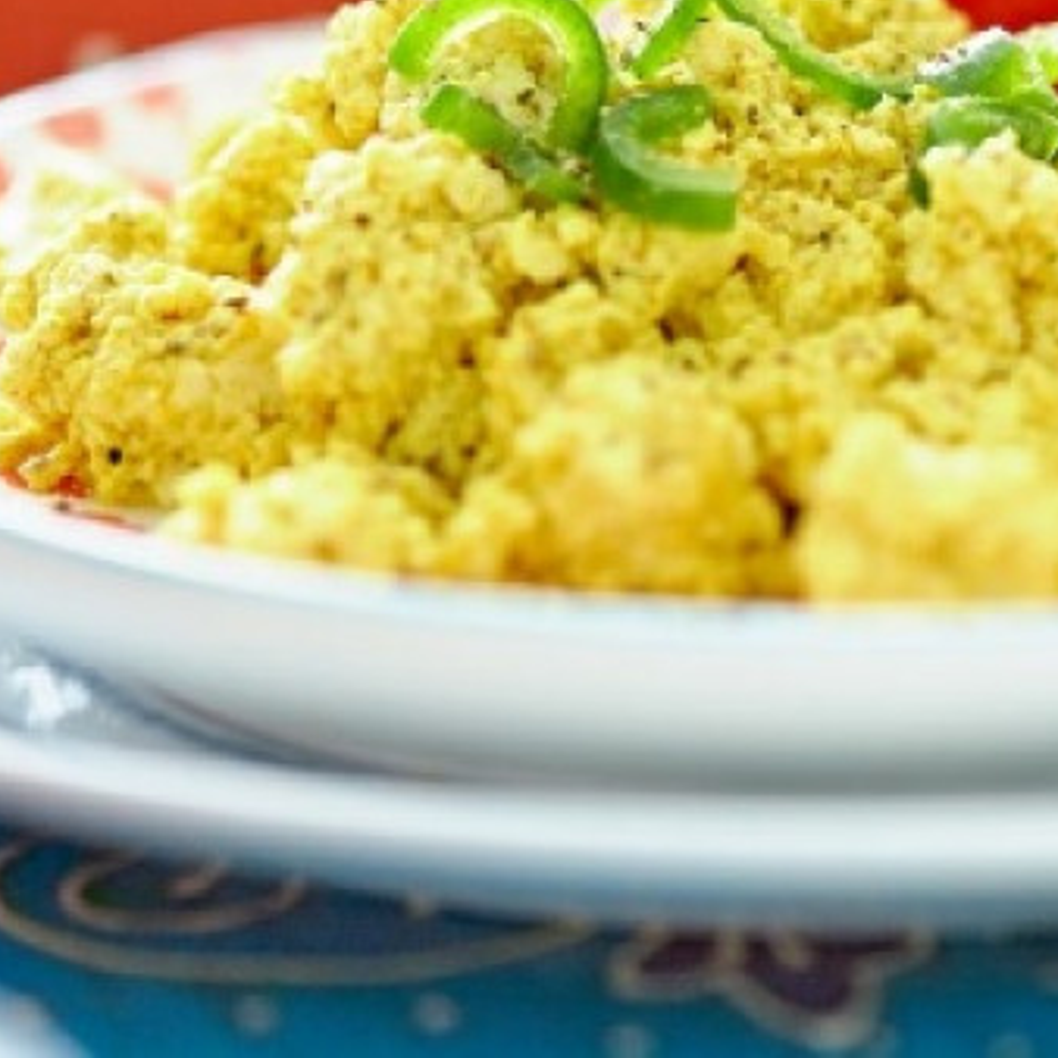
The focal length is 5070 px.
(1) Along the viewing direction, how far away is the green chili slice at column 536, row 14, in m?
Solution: 0.391 m
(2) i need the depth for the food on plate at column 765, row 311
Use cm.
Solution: 37.7 cm
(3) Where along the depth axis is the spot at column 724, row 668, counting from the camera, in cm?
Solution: 33.4 cm
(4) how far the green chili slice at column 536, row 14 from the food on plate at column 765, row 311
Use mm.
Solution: 32 mm
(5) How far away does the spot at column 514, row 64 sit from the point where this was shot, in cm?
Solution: 39.0 cm
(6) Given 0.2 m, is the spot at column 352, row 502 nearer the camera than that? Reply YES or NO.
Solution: NO
